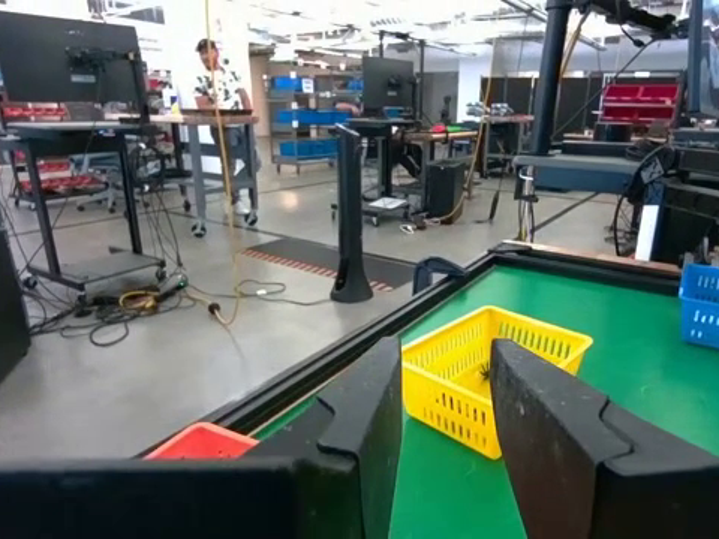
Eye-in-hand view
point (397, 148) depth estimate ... 4.74 m.
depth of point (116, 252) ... 3.42 m.
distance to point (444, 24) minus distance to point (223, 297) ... 2.03 m.
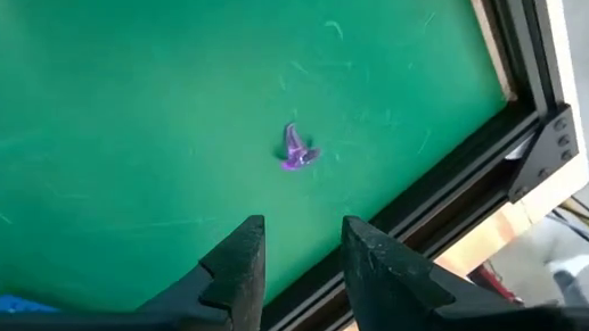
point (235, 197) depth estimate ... 0.22 m.
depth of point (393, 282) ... 0.07 m.
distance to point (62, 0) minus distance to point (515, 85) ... -0.11 m.
